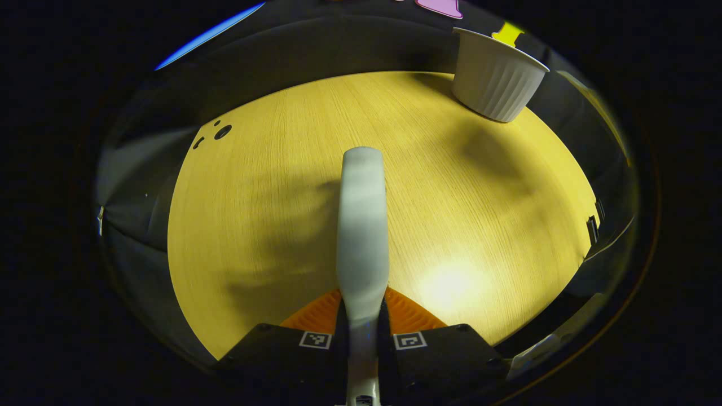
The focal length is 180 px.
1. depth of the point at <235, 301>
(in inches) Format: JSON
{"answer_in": 5.8}
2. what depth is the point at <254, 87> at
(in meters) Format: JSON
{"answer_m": 0.258}
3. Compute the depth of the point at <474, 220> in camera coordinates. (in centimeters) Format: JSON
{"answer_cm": 17.6}
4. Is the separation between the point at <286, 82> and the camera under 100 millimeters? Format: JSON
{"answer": false}
